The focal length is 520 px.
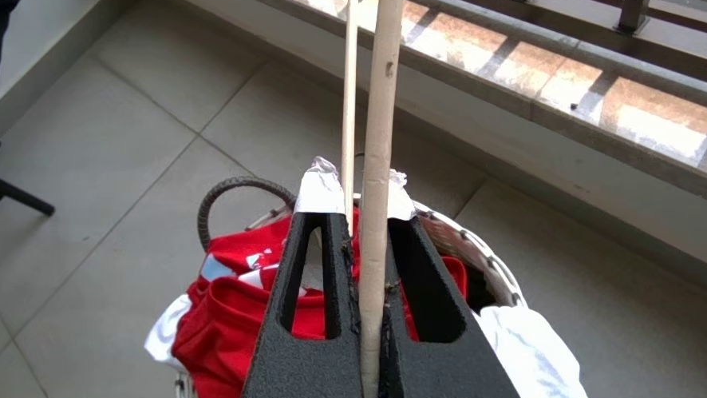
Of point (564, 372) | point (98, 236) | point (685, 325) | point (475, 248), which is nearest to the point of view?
point (564, 372)

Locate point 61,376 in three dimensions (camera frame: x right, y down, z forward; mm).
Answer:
(-581, 352, 974)

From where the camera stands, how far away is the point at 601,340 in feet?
2.48

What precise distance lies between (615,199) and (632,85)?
0.16 m

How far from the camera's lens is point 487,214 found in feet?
2.90

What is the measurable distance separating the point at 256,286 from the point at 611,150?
0.43 meters

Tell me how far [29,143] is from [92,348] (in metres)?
0.68

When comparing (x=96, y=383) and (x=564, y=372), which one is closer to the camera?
(x=564, y=372)

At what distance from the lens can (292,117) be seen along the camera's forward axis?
1088 mm

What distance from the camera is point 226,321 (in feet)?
1.44

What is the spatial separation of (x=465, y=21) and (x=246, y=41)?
2.145 ft

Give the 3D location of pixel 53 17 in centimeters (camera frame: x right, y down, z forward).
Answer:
(-81.1, -49.2, 132.8)

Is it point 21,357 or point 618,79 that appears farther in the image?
point 21,357

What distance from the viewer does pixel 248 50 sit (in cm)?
121.8

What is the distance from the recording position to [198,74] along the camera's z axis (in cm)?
123.9

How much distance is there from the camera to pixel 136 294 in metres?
1.01

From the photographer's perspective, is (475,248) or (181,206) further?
(181,206)

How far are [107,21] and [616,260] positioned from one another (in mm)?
1395

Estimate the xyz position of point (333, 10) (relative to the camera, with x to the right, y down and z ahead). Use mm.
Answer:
(-33, -291, 803)

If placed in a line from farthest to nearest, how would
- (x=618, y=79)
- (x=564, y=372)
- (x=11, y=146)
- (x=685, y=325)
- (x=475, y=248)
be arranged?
(x=11, y=146)
(x=685, y=325)
(x=618, y=79)
(x=475, y=248)
(x=564, y=372)

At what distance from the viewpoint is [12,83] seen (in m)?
1.34

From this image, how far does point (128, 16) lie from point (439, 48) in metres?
1.10

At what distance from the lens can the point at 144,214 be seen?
1096 mm
